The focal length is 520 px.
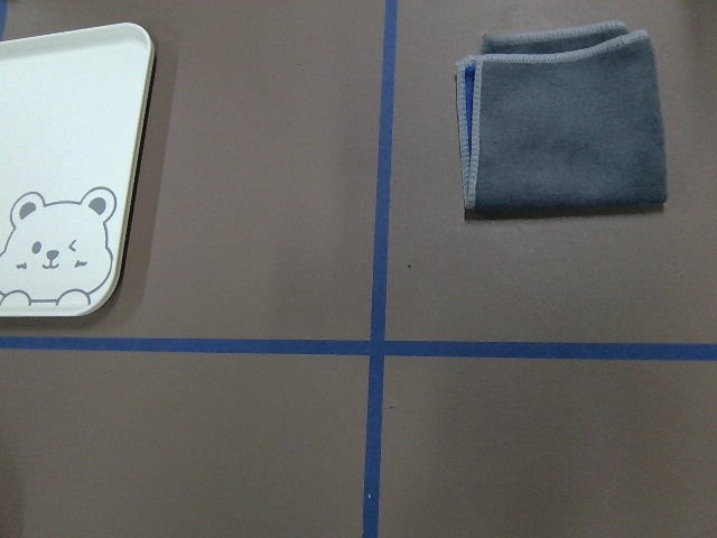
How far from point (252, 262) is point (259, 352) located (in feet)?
0.219

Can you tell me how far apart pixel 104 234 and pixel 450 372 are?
0.962 feet

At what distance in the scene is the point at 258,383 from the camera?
1.181 ft

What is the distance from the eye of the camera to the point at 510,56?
1.209 ft

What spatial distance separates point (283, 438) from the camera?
0.346 m

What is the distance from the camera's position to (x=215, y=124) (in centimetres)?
42.5

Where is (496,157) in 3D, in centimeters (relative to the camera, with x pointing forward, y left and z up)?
(35.2, -9.3, 7.5)

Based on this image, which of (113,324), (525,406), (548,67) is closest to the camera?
(525,406)

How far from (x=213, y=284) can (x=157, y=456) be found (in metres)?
0.127

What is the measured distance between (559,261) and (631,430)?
0.109 m

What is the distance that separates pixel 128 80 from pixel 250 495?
0.361 metres

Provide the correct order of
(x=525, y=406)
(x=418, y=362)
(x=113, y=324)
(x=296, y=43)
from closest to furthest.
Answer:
(x=525, y=406)
(x=418, y=362)
(x=113, y=324)
(x=296, y=43)

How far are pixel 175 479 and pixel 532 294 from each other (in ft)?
0.891

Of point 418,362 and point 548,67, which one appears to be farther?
point 548,67

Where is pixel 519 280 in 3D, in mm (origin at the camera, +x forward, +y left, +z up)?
(340, -104, -9)

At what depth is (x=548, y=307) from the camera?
0.331m

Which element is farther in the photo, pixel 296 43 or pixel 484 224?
pixel 296 43

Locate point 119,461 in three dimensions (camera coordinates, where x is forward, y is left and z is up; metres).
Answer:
(0.368, 0.171, -0.138)

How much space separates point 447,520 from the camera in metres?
0.312

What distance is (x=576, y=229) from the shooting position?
13.40 inches

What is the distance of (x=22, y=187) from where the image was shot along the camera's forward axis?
0.451 meters

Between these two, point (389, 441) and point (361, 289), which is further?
point (361, 289)

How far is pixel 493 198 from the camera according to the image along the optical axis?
0.345 m
